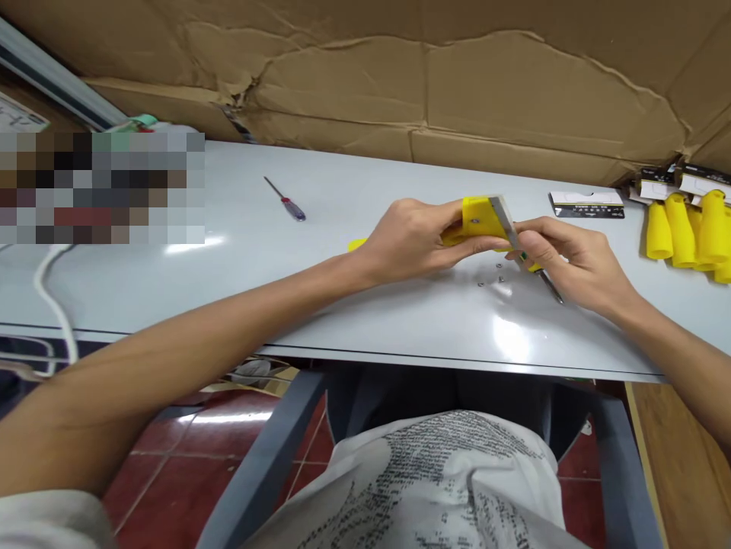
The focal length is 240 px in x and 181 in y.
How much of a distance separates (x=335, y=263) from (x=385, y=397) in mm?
505

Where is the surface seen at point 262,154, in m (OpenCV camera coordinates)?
(-0.142, -0.249, 0.484)

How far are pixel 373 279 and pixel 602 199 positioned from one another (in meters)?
0.37

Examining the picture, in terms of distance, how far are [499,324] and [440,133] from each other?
37.4cm

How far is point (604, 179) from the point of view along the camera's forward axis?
0.28 m

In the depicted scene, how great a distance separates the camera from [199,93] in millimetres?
461

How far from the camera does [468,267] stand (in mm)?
274

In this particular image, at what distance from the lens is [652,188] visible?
219mm

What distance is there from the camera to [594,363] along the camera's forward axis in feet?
0.59

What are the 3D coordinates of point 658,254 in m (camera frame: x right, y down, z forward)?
(0.353, -0.035, 0.191)

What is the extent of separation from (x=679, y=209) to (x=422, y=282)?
1.286 feet

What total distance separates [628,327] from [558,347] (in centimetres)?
7.8

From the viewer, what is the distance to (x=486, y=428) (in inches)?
13.58

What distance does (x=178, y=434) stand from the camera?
1128mm

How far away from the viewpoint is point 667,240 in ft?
0.63

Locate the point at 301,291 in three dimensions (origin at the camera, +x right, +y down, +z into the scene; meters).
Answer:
(-0.043, 0.017, 0.230)

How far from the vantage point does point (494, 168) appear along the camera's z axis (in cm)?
36.3
